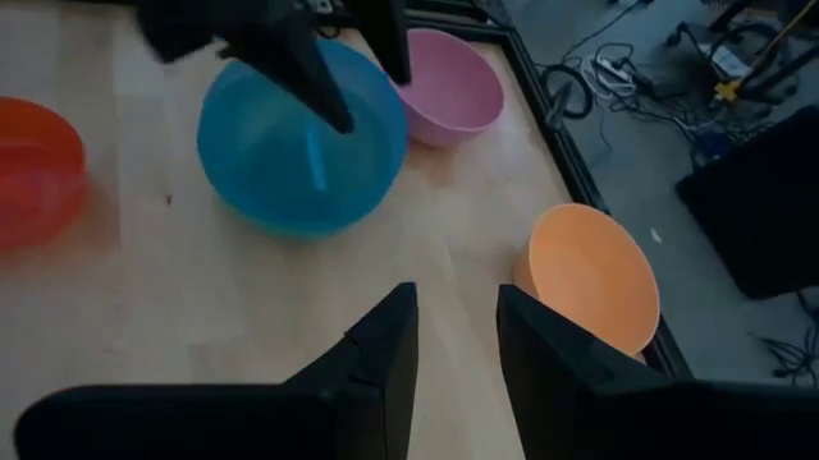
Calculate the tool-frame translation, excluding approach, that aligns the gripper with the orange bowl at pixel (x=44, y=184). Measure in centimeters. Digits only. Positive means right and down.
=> [-31.7, 2.8]
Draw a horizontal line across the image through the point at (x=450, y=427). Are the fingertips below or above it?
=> above
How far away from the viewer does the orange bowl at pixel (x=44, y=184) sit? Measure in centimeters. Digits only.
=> 34.1
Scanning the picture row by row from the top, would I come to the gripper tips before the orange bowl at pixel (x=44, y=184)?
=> no
